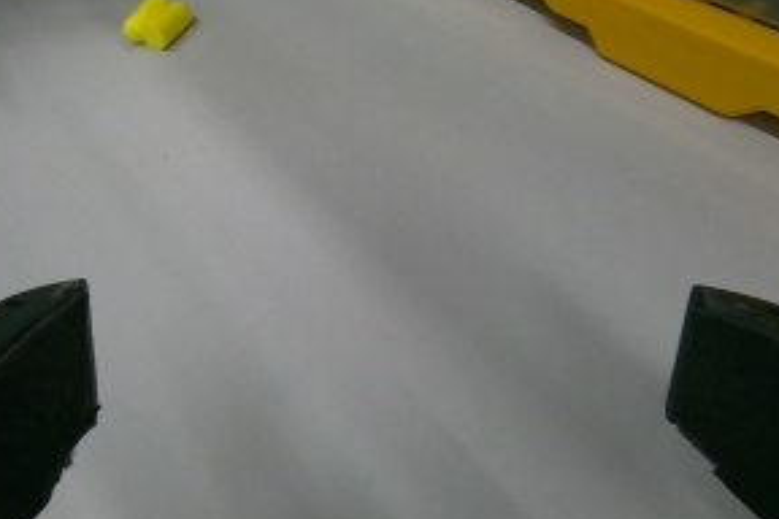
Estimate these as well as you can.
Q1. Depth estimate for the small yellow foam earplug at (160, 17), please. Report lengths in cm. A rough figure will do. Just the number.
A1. 25

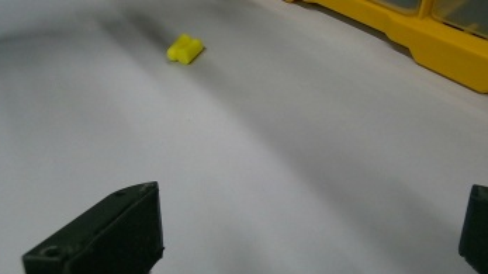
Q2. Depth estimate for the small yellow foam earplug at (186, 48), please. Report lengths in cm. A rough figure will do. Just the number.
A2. 24

